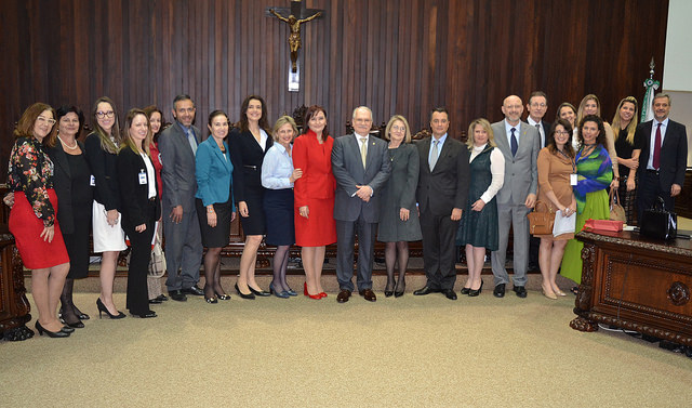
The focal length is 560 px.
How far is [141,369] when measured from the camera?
9.79ft

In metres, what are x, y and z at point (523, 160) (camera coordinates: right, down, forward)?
(1.47, -0.36, 4.66)

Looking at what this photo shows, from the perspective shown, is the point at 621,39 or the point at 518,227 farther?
the point at 621,39

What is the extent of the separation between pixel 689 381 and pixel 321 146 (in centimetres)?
277

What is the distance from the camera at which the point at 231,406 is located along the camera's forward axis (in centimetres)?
257

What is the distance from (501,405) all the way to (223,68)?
5333mm

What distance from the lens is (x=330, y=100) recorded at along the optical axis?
7035 millimetres

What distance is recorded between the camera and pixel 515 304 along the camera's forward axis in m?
4.41

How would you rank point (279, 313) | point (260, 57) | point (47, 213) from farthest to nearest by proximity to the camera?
point (260, 57) > point (279, 313) > point (47, 213)

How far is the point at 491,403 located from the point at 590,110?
329cm

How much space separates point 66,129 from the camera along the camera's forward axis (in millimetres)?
3562

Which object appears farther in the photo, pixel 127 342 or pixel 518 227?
pixel 518 227

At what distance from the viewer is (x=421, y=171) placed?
4.54m

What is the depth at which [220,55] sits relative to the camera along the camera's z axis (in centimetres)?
673

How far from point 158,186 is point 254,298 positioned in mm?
1152

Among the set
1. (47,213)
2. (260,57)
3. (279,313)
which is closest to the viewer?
(47,213)

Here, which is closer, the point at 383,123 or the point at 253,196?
the point at 253,196

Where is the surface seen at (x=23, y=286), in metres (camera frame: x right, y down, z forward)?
(-2.04, 0.52, 3.56)

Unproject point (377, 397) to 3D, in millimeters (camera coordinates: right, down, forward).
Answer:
(152, 923, 2682)

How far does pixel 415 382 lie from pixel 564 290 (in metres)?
2.64

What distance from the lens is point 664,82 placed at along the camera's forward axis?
9352 millimetres

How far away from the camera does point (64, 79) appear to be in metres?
6.53

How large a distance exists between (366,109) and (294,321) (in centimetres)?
168
